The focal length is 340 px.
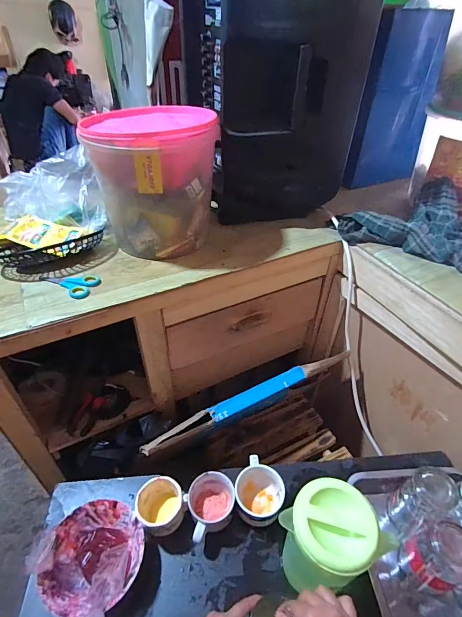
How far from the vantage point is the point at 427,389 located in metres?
0.743

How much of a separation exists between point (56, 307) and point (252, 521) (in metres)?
0.494

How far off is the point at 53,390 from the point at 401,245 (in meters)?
0.902

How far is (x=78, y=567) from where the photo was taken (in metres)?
0.555

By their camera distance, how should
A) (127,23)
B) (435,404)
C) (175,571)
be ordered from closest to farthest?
1. (175,571)
2. (435,404)
3. (127,23)

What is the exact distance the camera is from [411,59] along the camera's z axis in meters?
0.966

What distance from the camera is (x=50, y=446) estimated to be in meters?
0.766

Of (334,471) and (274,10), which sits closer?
(274,10)

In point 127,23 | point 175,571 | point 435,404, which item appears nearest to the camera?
point 175,571

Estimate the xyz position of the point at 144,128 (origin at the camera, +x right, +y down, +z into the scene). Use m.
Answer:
(-0.173, -0.359, 0.689)

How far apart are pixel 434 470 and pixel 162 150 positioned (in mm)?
716

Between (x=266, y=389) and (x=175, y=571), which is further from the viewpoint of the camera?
(x=266, y=389)

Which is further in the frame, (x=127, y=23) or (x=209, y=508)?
(x=127, y=23)

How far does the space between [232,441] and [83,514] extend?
36.9 centimetres

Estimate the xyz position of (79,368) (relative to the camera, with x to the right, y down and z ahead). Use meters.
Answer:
(-0.355, 0.141, 0.809)

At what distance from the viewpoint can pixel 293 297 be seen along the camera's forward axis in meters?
0.842

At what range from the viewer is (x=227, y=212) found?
0.829 metres

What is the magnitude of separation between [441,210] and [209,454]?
80.3 cm

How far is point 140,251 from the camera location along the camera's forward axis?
2.363 ft

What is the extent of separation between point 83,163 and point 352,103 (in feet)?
1.895

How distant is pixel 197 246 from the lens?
750 millimetres

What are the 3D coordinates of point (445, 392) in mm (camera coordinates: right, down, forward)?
(438, 172, 702)

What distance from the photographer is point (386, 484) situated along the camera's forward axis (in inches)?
27.27
